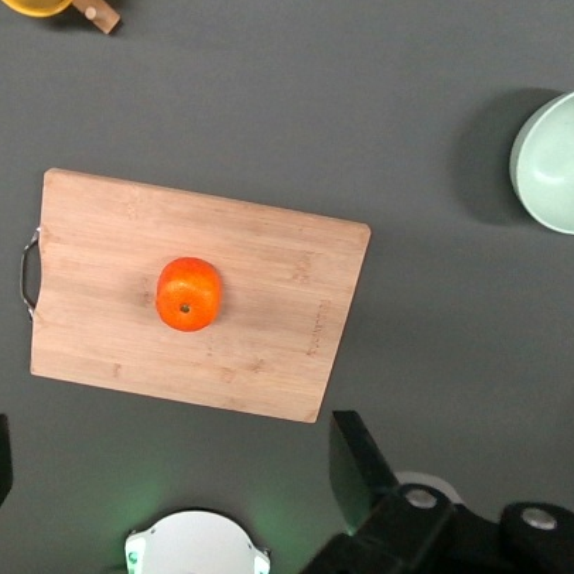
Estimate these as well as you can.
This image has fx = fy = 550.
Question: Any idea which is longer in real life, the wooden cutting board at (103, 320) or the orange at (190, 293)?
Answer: the wooden cutting board

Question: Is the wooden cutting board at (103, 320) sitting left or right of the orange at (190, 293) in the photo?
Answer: left

